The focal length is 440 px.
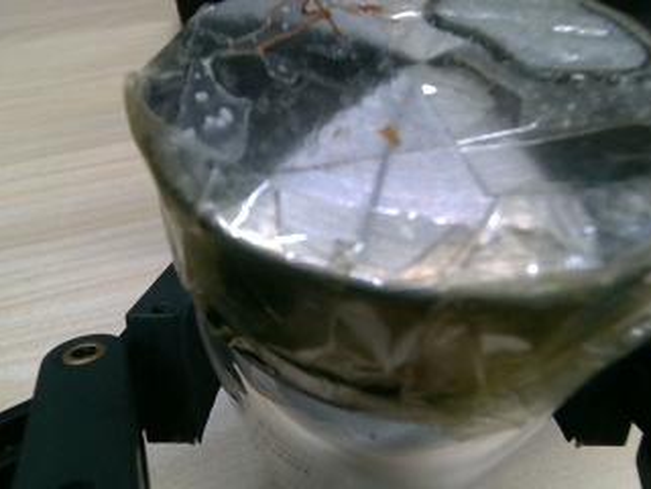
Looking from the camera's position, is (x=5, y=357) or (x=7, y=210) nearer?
(x=5, y=357)

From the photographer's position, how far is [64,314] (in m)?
0.177

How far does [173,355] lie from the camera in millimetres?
75

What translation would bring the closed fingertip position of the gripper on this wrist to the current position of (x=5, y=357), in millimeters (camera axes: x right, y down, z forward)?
(-131, 35, 52)

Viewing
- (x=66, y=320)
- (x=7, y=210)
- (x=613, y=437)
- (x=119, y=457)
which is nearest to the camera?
(x=119, y=457)

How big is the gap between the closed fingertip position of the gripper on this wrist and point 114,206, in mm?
154

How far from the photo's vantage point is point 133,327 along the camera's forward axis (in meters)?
0.075

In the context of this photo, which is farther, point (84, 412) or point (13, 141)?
point (13, 141)

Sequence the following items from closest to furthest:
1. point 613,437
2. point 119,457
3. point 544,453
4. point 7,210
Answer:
1. point 119,457
2. point 613,437
3. point 544,453
4. point 7,210

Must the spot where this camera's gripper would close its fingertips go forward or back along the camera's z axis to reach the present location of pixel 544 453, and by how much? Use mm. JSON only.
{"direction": "forward", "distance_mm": 28}

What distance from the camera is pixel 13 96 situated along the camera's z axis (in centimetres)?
27.3

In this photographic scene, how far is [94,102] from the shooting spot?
0.271 meters

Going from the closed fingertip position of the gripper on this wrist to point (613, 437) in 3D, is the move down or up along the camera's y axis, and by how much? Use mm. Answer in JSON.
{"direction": "down", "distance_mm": 27}

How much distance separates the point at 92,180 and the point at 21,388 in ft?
0.357

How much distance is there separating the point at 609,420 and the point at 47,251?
21.3cm

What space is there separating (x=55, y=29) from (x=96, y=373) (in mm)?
364

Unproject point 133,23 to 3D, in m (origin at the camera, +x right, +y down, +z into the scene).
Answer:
(-0.149, -0.171, 0.342)

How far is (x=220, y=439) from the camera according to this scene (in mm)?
146

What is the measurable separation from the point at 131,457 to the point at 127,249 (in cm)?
16.2

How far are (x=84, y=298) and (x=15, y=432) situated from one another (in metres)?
0.127

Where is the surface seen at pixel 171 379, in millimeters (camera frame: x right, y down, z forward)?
(-26, 23, 76)

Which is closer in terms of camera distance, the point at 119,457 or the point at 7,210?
the point at 119,457

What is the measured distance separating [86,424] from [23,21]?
398 millimetres

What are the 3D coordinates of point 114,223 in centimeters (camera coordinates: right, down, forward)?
(-9.9, -1.0, 20.8)

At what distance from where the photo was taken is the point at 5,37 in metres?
0.321

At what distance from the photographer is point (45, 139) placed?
24.6 cm

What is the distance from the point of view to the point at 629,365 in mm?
73
